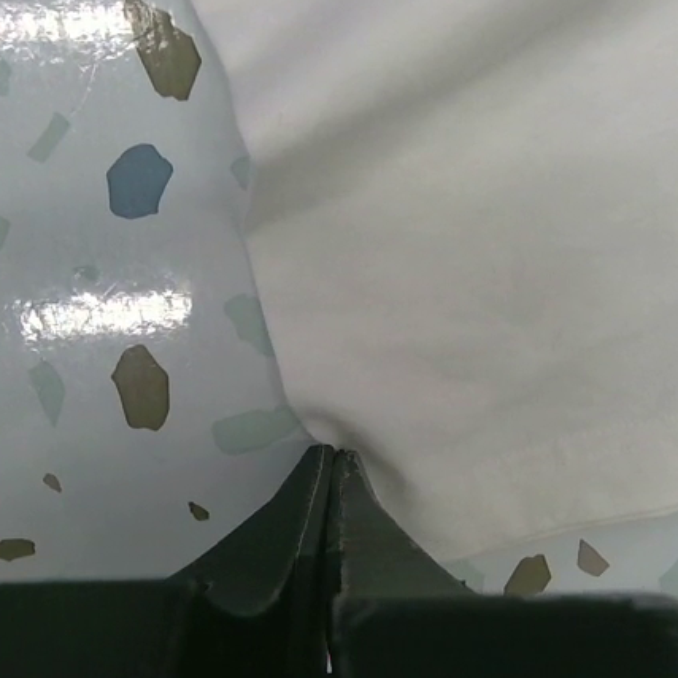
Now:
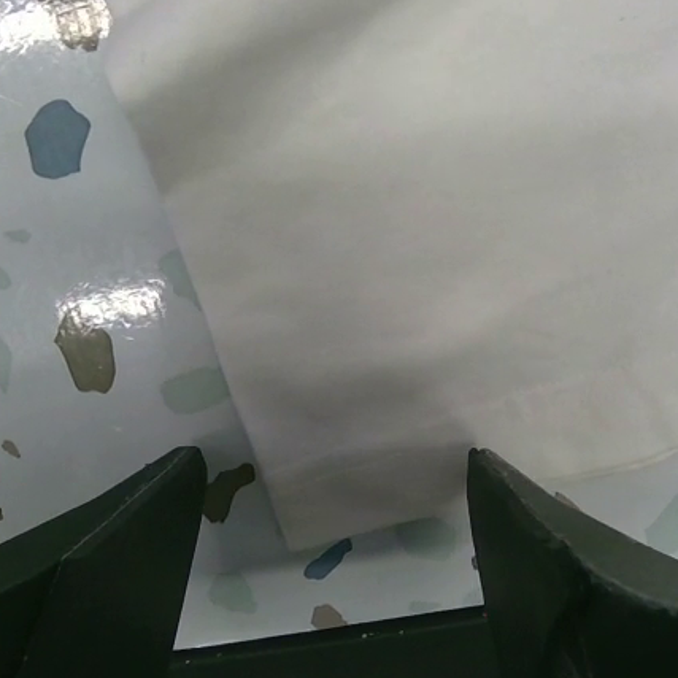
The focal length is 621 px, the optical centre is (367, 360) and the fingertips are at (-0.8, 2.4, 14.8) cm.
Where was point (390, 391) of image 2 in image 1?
[447, 433]
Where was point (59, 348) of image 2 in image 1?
[115, 384]
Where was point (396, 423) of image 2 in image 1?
[450, 465]
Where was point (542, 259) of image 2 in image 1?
[595, 314]
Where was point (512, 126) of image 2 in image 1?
[579, 189]
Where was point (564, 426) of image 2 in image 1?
[602, 472]
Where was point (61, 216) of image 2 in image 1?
[133, 256]
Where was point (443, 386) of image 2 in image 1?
[496, 430]
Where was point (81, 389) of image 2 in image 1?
[132, 426]
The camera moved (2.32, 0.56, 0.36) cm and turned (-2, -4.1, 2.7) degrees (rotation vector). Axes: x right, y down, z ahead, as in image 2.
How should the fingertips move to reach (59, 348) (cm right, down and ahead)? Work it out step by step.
Same point in image 1: (115, 384)
Lens distortion: small
With the camera's turn undone = (115, 384) rotated by (2, 4.1, -2.7) degrees = (166, 372)
Parallax in x = 166 - 59 = 107 px
Pixels from centre = 166 - 367 = -201 px
Depth = (focal length * move right - pixels from centre * move ahead) / parallax = (621 * 2.32 - (-201) * 0.36) / 107 = (1440.72 - (-72.36)) / 107 = 1513.08 / 107 = 14.1 cm
Right of the camera = (x - centre x) * depth / focal length = (59 - 367) * 14.1 / 621 = -7.0 cm
Down from the camera = (y - centre y) * depth / focal length = (348 - 360) * 14.1 / 621 = -0.3 cm
Offset = (right, down, depth) - fingertips = (-7.0, -0.3, 14.1) - (-0.8, 2.4, 14.8) = (-6.2, -2.7, -0.7) cm
Would the fingertips close on that exact spot? no
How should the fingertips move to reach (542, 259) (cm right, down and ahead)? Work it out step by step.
Same point in image 1: (595, 314)
Lens distortion: small
With the camera's turn undone = (595, 314) rotated by (2, 4.1, -2.7) degrees = (645, 278)
Parallax in x = 645 - 542 = 103 px
Pixels from centre = 645 - 367 = 278 px
Depth = (focal length * move right - pixels from centre * move ahead) / parallax = (621 * 2.32 - 278 * 0.36) / 103 = (1440.72 - 100.08) / 103 = 1340.64 / 103 = 13.0 cm
Right of the camera = (x - centre x) * depth / focal length = (542 - 367) * 13.0 / 621 = 3.7 cm
Down from the camera = (y - centre y) * depth / focal length = (259 - 360) * 13.0 / 621 = -2.1 cm
Offset = (right, down, depth) - fingertips = (3.7, -2.1, 13.0) - (-0.8, 2.4, 14.8) = (4.5, -4.5, -1.8) cm
Would the fingertips close on that exact spot? no
